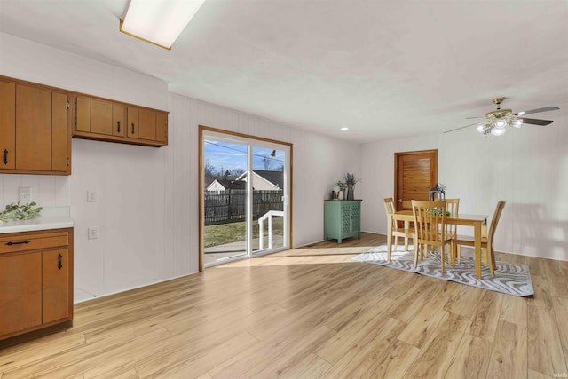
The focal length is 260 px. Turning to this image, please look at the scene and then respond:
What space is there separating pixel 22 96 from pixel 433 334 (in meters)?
4.02

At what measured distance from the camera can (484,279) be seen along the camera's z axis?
134 inches

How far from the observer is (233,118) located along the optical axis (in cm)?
420

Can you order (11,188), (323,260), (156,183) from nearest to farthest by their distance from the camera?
(11,188) < (156,183) < (323,260)

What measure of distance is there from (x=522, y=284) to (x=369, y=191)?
13.1ft

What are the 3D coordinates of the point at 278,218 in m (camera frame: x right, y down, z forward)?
(-0.11, 0.57, 5.10)

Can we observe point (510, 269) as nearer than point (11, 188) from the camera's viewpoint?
No

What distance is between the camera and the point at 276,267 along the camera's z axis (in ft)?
13.2

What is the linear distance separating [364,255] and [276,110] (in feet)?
9.64

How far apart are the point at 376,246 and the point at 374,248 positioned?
0.62ft

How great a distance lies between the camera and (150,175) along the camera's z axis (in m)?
3.26

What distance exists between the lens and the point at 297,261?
4.35 m

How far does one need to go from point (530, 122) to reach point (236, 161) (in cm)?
413

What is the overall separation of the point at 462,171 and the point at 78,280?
21.7 feet

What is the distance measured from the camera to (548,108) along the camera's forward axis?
286cm

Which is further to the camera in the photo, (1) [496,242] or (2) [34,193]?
(1) [496,242]

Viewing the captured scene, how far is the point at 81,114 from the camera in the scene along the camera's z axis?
8.32 ft

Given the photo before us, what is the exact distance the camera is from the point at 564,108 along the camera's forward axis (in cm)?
393

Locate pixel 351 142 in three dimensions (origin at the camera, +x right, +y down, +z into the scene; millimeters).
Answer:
(1773, -1229, 6820)

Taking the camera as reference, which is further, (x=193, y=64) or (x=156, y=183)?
(x=156, y=183)

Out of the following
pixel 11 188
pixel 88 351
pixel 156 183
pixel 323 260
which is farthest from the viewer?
pixel 323 260

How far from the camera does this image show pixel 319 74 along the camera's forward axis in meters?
2.85

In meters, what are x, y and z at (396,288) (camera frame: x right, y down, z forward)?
(1.37, 1.20, 3.18)
